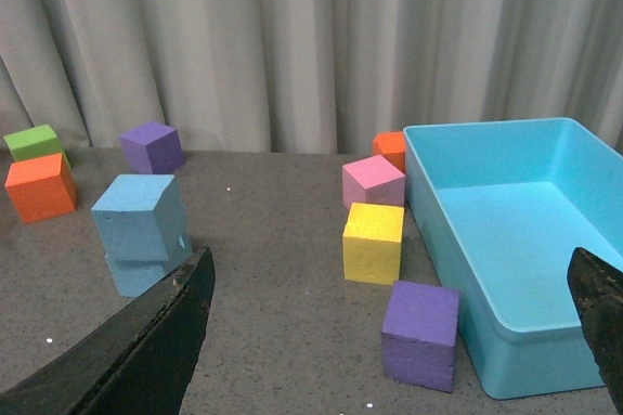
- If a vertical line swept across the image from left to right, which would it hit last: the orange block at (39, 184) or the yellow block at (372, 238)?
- the yellow block
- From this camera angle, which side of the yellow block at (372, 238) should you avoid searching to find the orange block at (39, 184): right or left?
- right
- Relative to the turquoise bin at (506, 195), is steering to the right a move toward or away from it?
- toward
